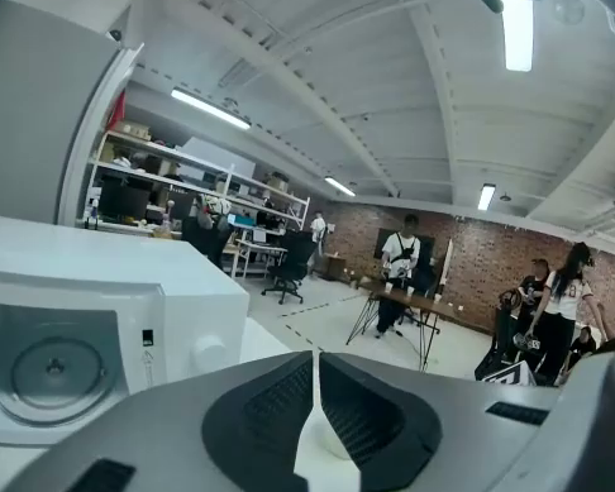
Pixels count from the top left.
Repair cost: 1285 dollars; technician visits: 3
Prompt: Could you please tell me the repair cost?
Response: 1285 dollars

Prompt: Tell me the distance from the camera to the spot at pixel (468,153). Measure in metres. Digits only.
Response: 2.02

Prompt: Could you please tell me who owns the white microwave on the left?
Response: I'm sorry, but the photo can't show who owns the microwave.

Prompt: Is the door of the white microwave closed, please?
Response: No, the microwave's door is open.

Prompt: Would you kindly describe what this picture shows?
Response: A wide-angle view from behind a dark gripper shows a white microwave on the left, with shelves, desks, office chairs and several people in a room with a brick wall and a white ceiling.

